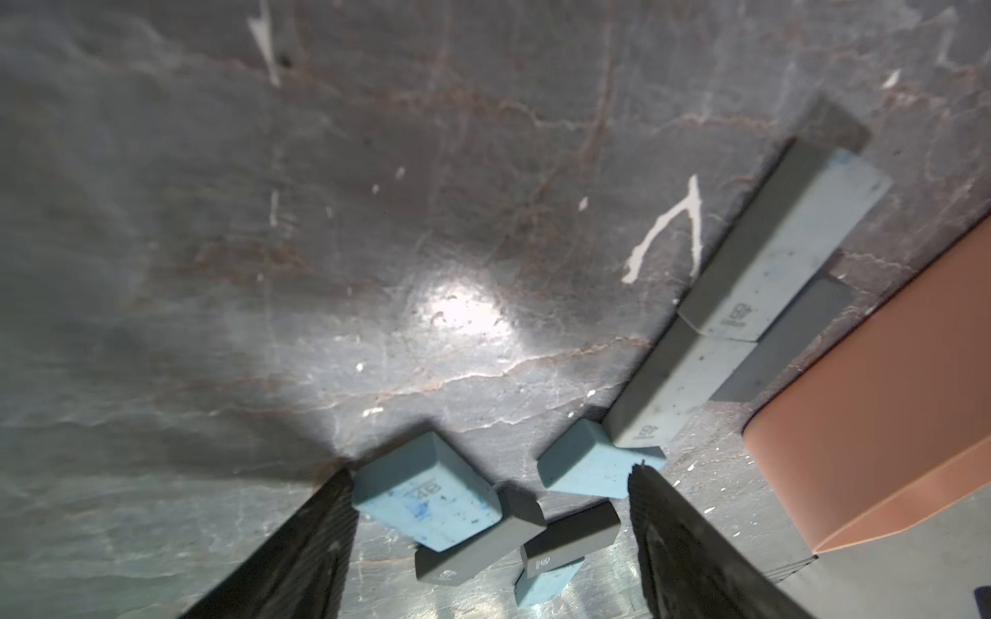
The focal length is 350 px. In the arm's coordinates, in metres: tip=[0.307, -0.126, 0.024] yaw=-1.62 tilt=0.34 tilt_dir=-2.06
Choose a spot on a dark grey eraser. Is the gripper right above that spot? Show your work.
Dark grey eraser: at (472, 557)
Spot straight below the gripper: (481, 449)
Offset right in the picture ≈ -0.008 m
Offset up in the picture ≈ -0.049 m
Picture right, in the arm's axes = (cos(yaw), sin(yaw)) = (cos(-1.62), sin(-1.62)) = (-0.049, -0.999)
Picture up, in the arm's axes = (-sin(yaw), cos(yaw)) = (0.999, -0.049)
Move = offset right · picture right + offset up · picture up = -0.008 · (-0.049, -0.999) + (-0.049) · (0.999, -0.049) = (-0.049, 0.010) m
Goal = tip + move = (0.307, -0.126) + (-0.049, 0.010) = (0.258, -0.116) m
Length of the move = √((-0.049)² + 0.010²) = 0.050 m
Lined up (within 0.02 m)? 0.050 ≥ 0.02, so no
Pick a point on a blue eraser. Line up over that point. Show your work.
Blue eraser: at (424, 493)
Spot straight below the gripper: (481, 449)
Offset right in the picture ≈ -0.019 m
Offset up in the picture ≈ 0.004 m
Picture right, in the arm's axes = (cos(yaw), sin(yaw)) = (cos(-1.62), sin(-1.62)) = (-0.049, -0.999)
Picture up, in the arm's axes = (-sin(yaw), cos(yaw)) = (0.999, -0.049)
Move = offset right · picture right + offset up · picture up = -0.019 · (-0.049, -0.999) + 0.004 · (0.999, -0.049) = (0.005, 0.019) m
Goal = tip + move = (0.307, -0.126) + (0.005, 0.019) = (0.312, -0.107) m
Length of the move = √(0.005² + 0.019²) = 0.01965 m
Lined up already (within 0.02 m)? 0.01965 < 0.02, so yes
